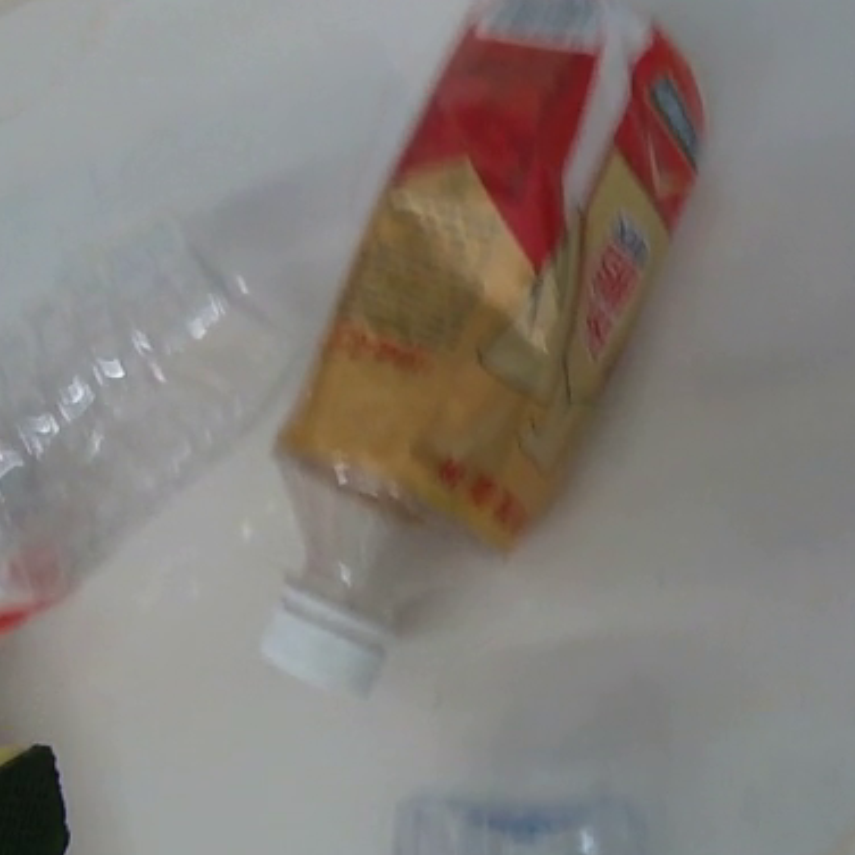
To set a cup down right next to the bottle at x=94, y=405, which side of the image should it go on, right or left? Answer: left
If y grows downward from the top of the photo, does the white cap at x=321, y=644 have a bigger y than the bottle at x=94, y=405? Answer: yes
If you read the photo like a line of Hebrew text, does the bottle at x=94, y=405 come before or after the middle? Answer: after
